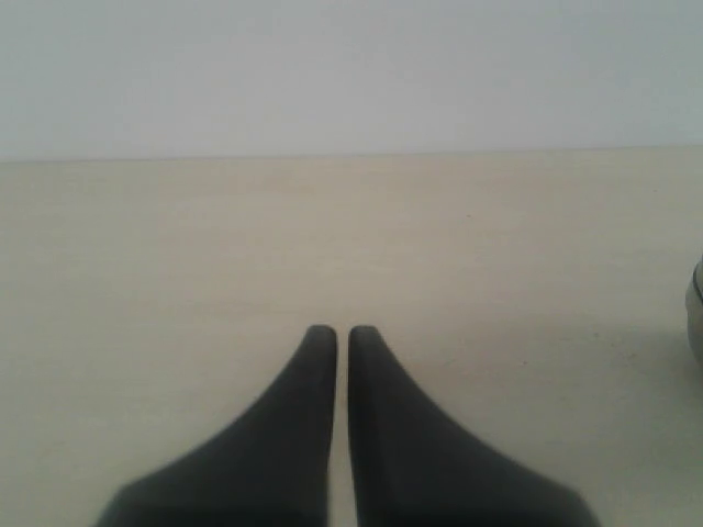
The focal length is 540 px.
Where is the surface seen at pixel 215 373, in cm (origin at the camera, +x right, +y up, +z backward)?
(-9.1, -9.2, -36.8)

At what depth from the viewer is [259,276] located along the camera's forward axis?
0.462 m

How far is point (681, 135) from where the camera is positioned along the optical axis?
0.660 meters

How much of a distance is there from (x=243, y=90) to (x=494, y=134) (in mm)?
302

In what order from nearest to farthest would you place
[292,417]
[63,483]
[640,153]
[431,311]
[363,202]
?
[292,417], [63,483], [431,311], [363,202], [640,153]

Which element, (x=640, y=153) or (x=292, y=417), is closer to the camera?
(x=292, y=417)

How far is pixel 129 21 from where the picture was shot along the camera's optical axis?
1.861 feet

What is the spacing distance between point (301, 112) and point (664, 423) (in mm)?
470

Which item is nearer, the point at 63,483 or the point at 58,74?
the point at 63,483

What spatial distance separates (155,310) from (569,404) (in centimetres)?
30.6

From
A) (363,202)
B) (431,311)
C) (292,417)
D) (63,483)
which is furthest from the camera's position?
(363,202)

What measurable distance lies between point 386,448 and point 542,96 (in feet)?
2.073

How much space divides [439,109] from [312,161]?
16.4 cm

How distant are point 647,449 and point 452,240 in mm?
233

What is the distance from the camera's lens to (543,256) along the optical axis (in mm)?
469

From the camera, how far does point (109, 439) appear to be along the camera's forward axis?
0.327m

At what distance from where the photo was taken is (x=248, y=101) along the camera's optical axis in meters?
0.623

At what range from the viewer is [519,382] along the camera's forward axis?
34.9cm

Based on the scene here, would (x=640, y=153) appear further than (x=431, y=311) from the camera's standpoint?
Yes

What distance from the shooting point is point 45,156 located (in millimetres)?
662

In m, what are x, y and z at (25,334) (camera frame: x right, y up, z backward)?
(-0.243, -0.072, -0.411)

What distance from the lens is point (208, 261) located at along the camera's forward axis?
482mm

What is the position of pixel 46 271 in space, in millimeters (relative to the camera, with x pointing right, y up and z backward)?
(-266, -29, -479)
